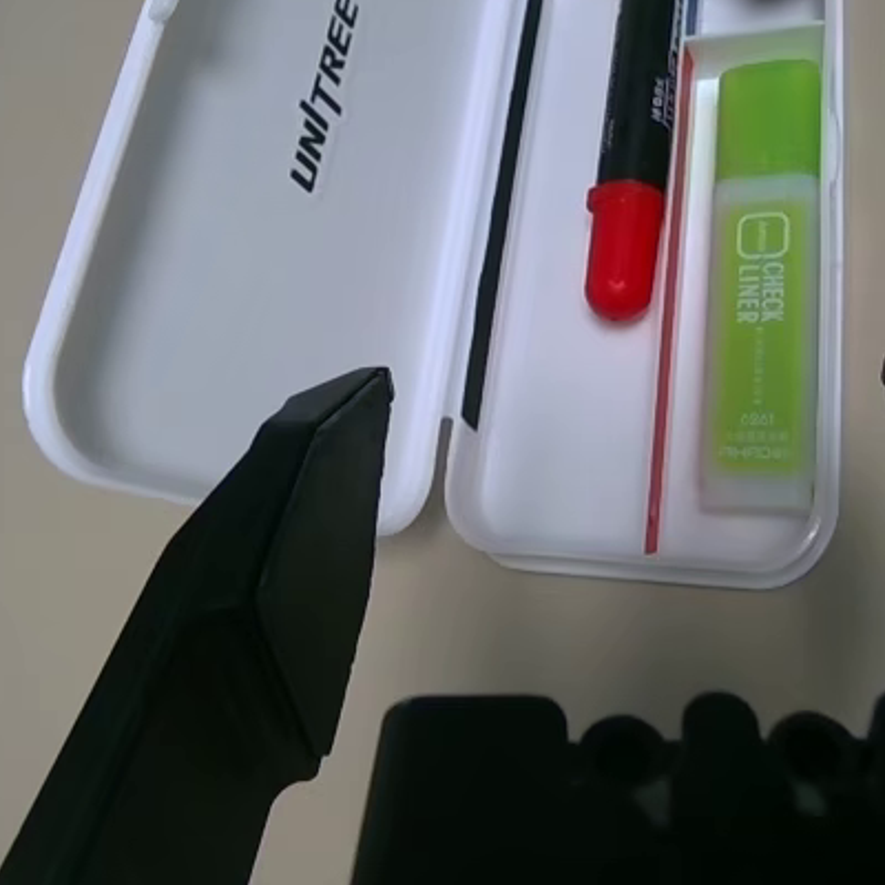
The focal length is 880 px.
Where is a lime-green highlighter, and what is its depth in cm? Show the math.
Pixel: (764, 273)
Edge pixels: (710, 285), (816, 288)
Size in pixels = √((816 − 710)² + (288 − 285)²) = 106 px
Actual size ≈ 2.4 cm
Distance = focal length × actual size / size in pixels = 880 × 2.4 / 106 = 19.9 cm
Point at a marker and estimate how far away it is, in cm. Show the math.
Pixel: (631, 178)
Edge pixels: (607, 106), (673, 115)
Size in pixels = √((673 − 607)² + (115 − 106)²) = 67 px
Actual size ≈ 1.7 cm
Distance = focal length × actual size / size in pixels = 880 × 1.7 / 67 = 22.3 cm
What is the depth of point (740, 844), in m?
0.06
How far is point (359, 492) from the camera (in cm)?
11.0
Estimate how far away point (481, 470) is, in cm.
20.9
